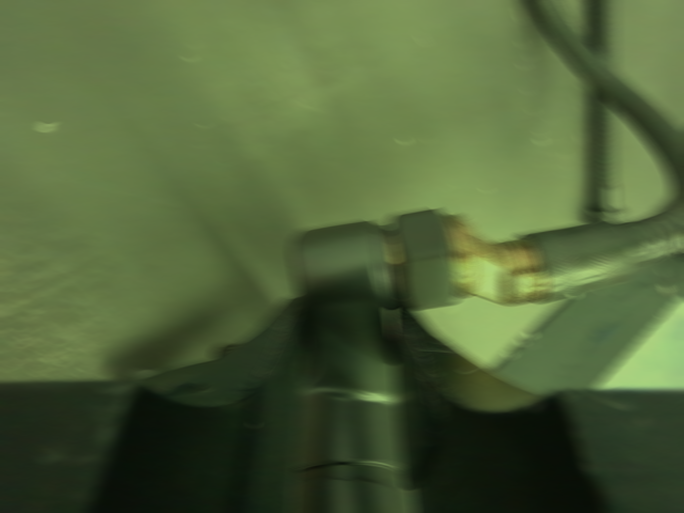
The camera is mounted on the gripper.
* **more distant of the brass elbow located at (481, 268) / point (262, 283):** point (262, 283)
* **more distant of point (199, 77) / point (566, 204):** point (566, 204)
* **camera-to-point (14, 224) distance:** 6.6 inches
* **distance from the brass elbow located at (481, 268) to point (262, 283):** 5.3 inches
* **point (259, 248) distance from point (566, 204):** 9.3 inches
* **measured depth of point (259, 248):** 8.5 inches
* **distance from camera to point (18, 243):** 6.7 inches
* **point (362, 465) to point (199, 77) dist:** 6.6 inches
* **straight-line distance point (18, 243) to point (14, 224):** 0.3 inches
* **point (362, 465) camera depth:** 4.5 inches
